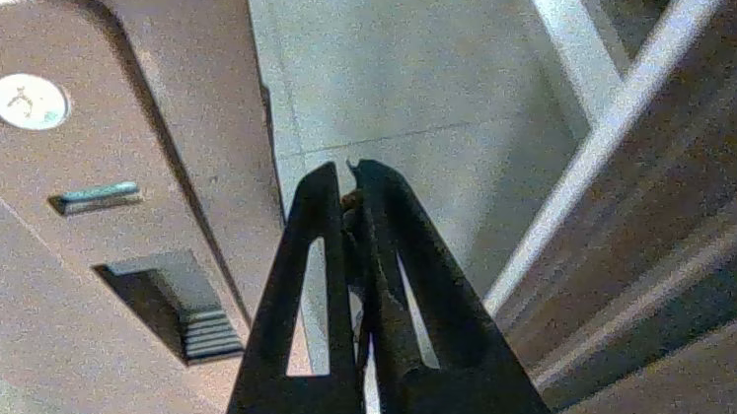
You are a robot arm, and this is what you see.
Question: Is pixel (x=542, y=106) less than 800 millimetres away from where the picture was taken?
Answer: no

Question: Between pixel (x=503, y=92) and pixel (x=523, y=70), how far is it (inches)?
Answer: 3.0 inches

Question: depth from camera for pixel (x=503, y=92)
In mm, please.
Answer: 1491 millimetres

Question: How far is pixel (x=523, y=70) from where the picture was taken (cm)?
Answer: 151.6 centimetres

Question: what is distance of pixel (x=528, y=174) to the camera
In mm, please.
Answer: 1397 millimetres

